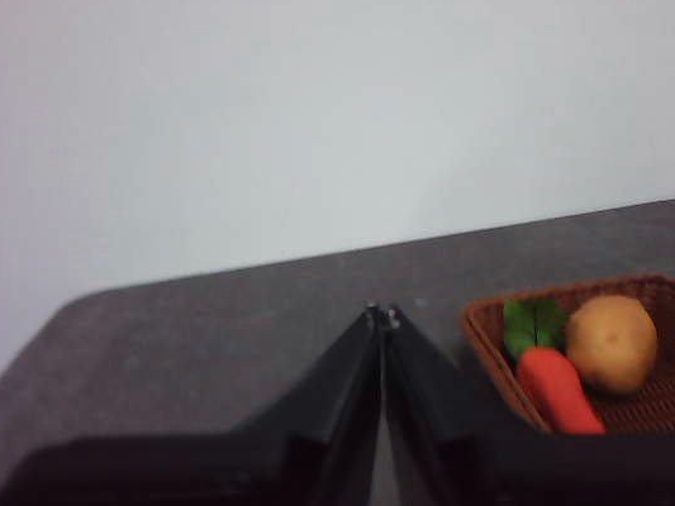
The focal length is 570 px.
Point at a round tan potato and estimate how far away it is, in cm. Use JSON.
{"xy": [609, 333], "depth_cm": 41.2}
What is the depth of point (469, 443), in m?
0.06
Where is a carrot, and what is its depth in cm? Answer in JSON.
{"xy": [547, 377], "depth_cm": 39.8}
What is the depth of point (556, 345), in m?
0.44
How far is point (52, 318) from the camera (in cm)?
68.6
